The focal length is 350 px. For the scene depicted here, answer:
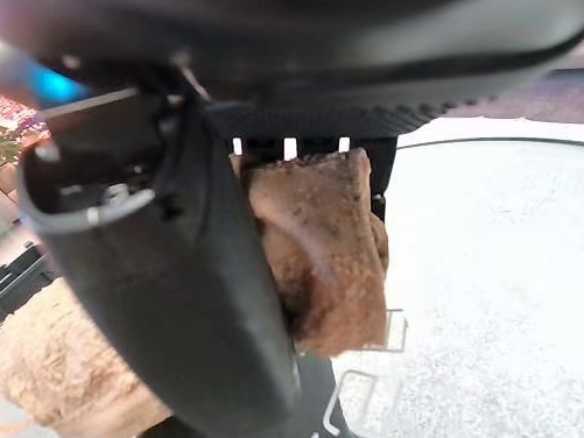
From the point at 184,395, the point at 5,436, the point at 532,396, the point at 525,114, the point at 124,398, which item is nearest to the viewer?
the point at 184,395

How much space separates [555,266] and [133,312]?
2.069 feet

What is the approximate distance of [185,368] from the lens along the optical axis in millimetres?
70

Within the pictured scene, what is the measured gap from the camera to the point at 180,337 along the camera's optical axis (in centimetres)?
6.6

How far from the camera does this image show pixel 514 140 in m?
0.827

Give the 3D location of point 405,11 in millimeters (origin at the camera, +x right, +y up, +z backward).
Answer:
(15, 29, -51)

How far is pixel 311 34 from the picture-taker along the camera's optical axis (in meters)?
0.053

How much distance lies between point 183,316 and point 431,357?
0.520m

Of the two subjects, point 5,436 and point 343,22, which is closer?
point 343,22

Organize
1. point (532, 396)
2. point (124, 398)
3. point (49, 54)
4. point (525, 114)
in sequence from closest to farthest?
1. point (49, 54)
2. point (124, 398)
3. point (532, 396)
4. point (525, 114)

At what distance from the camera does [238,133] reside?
0.260ft

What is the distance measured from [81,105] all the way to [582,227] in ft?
2.295

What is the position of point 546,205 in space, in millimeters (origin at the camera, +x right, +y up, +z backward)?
(441, 22, -632)

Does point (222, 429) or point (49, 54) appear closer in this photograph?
point (49, 54)

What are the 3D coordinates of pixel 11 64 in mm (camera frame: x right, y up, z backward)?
(-40, 22, -50)

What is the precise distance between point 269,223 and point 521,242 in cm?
63.3

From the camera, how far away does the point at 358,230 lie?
0.088 meters

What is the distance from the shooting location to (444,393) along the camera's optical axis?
0.453 m

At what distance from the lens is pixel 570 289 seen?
492mm

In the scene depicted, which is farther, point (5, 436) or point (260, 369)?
point (5, 436)

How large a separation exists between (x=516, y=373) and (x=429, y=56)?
1.646 feet

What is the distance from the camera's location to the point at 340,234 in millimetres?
89

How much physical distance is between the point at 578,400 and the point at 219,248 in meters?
0.494
